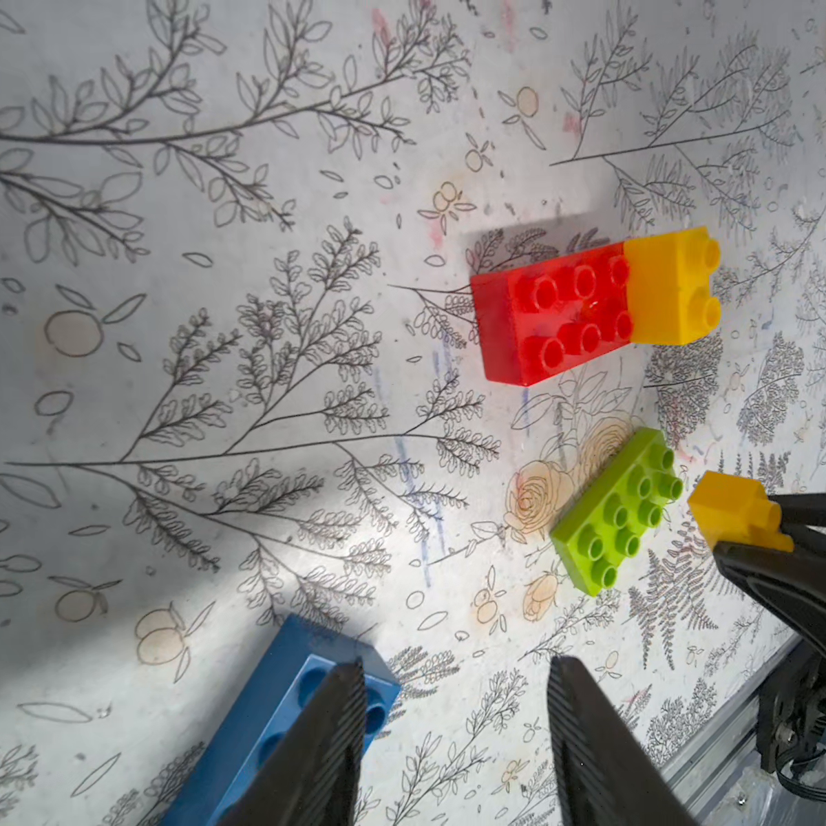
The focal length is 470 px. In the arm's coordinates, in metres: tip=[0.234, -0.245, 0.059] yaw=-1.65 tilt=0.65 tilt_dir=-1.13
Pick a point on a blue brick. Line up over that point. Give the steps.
Blue brick: pixel (306, 649)
Going straight down, the gripper lands at: (356, 574)
Gap right in the picture: about -0.019 m
Gap up in the picture: about -0.006 m
Picture right, in the arm's axes = (cos(yaw), sin(yaw)) = (cos(-1.65), sin(-1.65)) = (-0.079, -0.997)
Picture up, in the arm's axes = (-sin(yaw), cos(yaw)) = (0.997, -0.079)
Move = gap right * picture right + gap up * picture up = -0.019 * (-0.079, -0.997) + (-0.006) * (0.997, -0.079) = (-0.004, 0.019) m
New position = tip + move = (0.234, -0.245) + (-0.004, 0.019) = (0.230, -0.226) m
Distance to move = sqrt((-0.004)^2 + 0.019^2) = 0.019 m
Lined up before moving (within 0.02 m)? 0.019 < 0.02, so yes
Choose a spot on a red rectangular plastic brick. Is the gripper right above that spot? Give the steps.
Red rectangular plastic brick: pixel (549, 311)
Going straight down, the gripper lands at: (356, 574)
Gap right in the picture: about 0.056 m
Gap up in the picture: about 0.072 m
Picture right, in the arm's axes = (cos(yaw), sin(yaw)) = (cos(-1.65), sin(-1.65)) = (-0.079, -0.997)
Picture up, in the arm's axes = (-sin(yaw), cos(yaw)) = (0.997, -0.079)
Move = gap right * picture right + gap up * picture up = 0.056 * (-0.079, -0.997) + 0.072 * (0.997, -0.079) = (0.067, -0.062) m
New position = tip + move = (0.234, -0.245) + (0.067, -0.062) = (0.301, -0.307) m
Distance to move = sqrt(0.067^2 + (-0.062)^2) = 0.091 m
Lined up (within 0.02 m)? 0.091 >= 0.02, so no
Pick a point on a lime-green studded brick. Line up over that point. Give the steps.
Lime-green studded brick: pixel (618, 509)
Going straight down, the gripper lands at: (356, 574)
Gap right in the picture: about 0.100 m
Gap up in the picture: about 0.004 m
Picture right, in the arm's axes = (cos(yaw), sin(yaw)) = (cos(-1.65), sin(-1.65)) = (-0.079, -0.997)
Picture up, in the arm's axes = (-sin(yaw), cos(yaw)) = (0.997, -0.079)
Move = gap right * picture right + gap up * picture up = 0.100 * (-0.079, -0.997) + 0.004 * (0.997, -0.079) = (-0.004, -0.100) m
New position = tip + move = (0.234, -0.245) + (-0.004, -0.100) = (0.230, -0.345) m
Distance to move = sqrt((-0.004)^2 + (-0.100)^2) = 0.100 m
Lined up before moving (within 0.02 m)? 0.100 >= 0.02, so no
